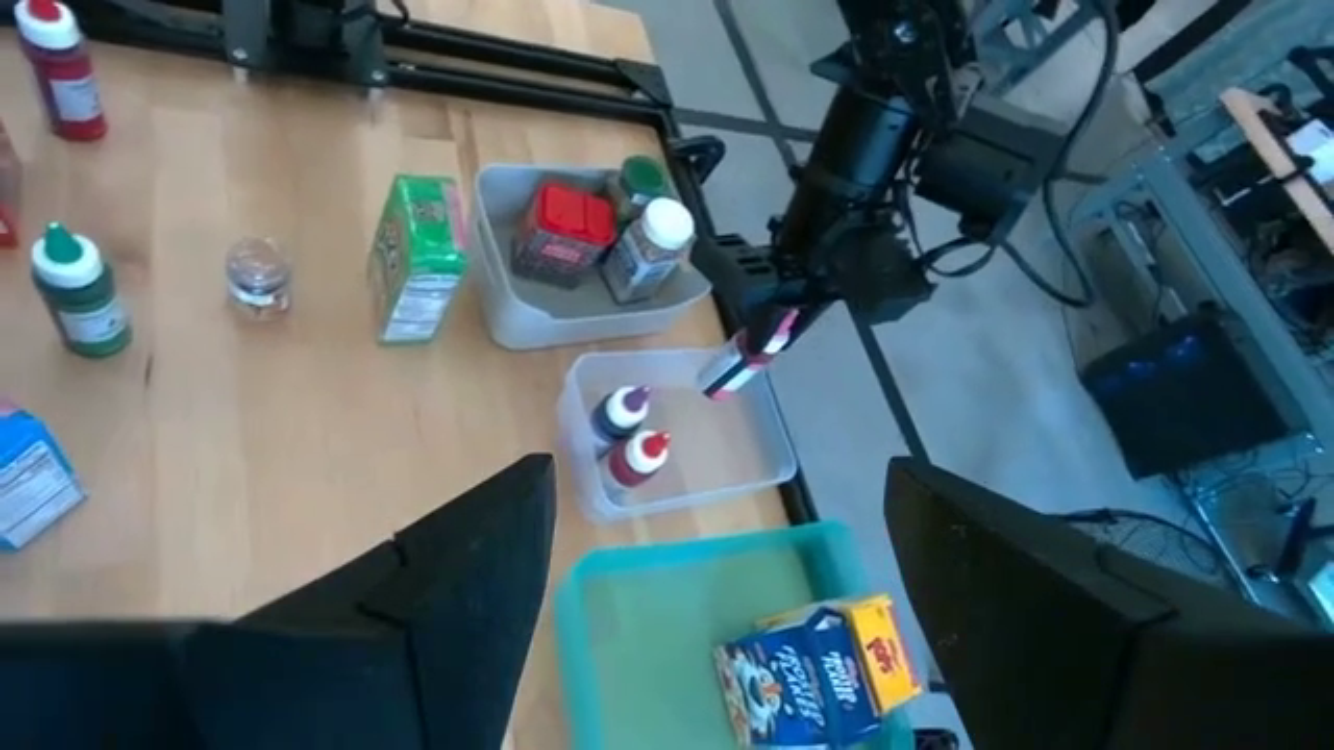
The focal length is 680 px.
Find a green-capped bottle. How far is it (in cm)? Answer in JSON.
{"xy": [71, 273], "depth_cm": 36.5}
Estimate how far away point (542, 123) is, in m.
0.71
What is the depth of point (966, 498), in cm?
8.7
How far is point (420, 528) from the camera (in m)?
0.08
